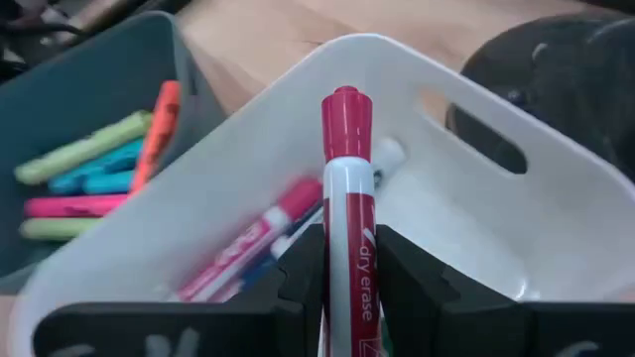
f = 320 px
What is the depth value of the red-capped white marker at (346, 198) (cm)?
Estimated at 9.3 cm.
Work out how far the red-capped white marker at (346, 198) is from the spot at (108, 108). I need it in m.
Approximately 0.244 m.
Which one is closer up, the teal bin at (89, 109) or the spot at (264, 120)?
Should be the spot at (264, 120).
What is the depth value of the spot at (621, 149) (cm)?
Close to 14.1 cm.
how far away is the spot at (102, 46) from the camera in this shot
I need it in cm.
22.2 cm.
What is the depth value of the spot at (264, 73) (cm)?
Somewhere near 27.6 cm.
